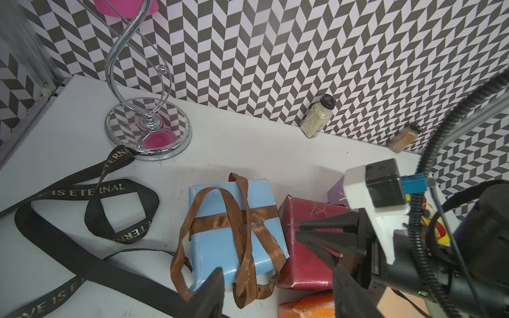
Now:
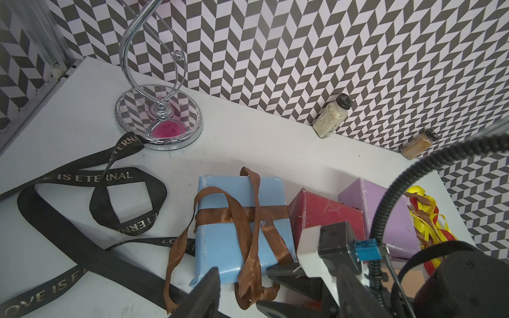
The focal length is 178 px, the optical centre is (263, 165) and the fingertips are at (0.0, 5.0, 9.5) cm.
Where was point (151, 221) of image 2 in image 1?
[145, 229]
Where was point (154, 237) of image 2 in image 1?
[148, 246]
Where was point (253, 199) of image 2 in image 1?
[243, 203]
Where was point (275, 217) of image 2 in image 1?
[265, 218]
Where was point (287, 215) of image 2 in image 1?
[277, 215]
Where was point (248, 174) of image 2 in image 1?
[236, 179]
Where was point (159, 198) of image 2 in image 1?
[152, 207]
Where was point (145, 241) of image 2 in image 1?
[140, 249]
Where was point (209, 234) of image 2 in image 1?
[203, 241]
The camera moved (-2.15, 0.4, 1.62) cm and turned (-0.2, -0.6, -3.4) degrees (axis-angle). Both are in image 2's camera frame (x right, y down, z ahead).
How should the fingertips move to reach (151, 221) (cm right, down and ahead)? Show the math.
Match in image 1: (145, 229)
Lens distortion: small
Without the rotation = (145, 229) rotated by (0.2, 0.6, 3.4) degrees = (144, 221)
Disparity in x = 144 − 151 = -7 px, too small to triangulate
Depth by eye ≈ 27.5 cm
Right of the camera ≈ -17.4 cm
Down from the camera ≈ 8.2 cm
Offset = (right, down, depth) − fingertips = (-17.4, 8.2, 27.5) − (0.0, 5.0, 9.5) = (-17.4, 3.2, 18.0) cm
Would closing now pinch that exact spot? no
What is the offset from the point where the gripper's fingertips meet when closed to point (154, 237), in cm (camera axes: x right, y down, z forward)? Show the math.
Match in image 1: (148, 246)
Lens distortion: small
Without the rotation = (148, 246) rotated by (0.2, 0.6, 3.4) degrees = (146, 238)
Disparity in x = 146 − 154 = -8 px, too small to triangulate
Depth by eye ≈ 26.7 cm
Right of the camera ≈ -16.5 cm
Down from the camera ≈ 10.1 cm
Offset = (right, down, depth) − fingertips = (-16.5, 10.1, 26.7) − (0.0, 5.0, 9.5) = (-16.5, 5.1, 17.2) cm
Would closing now pinch that exact spot? no
